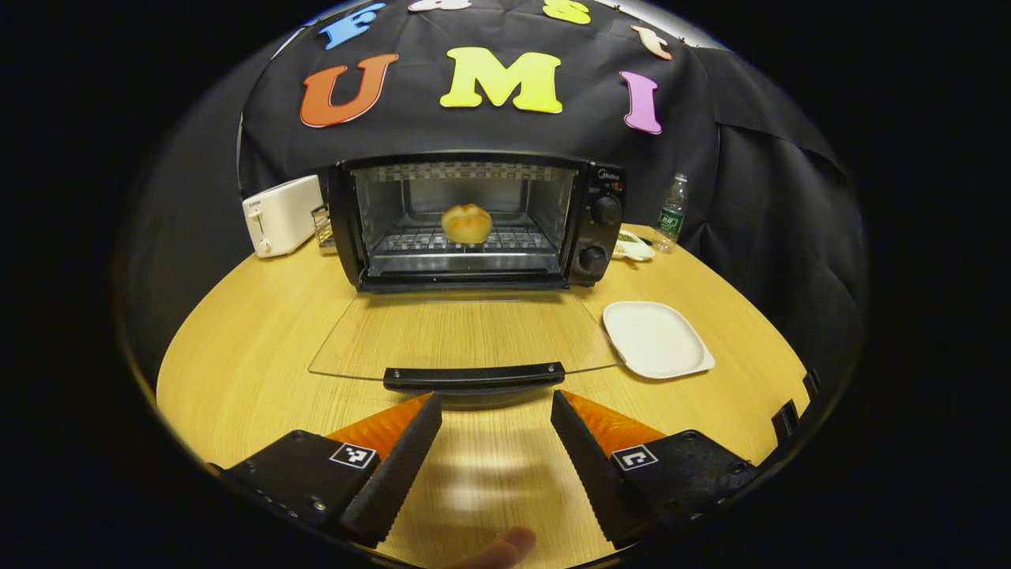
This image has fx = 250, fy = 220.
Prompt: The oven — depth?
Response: 31.8 centimetres

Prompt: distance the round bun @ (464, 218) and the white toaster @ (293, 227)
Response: 37.1 centimetres

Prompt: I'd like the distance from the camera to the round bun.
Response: 29.8 centimetres

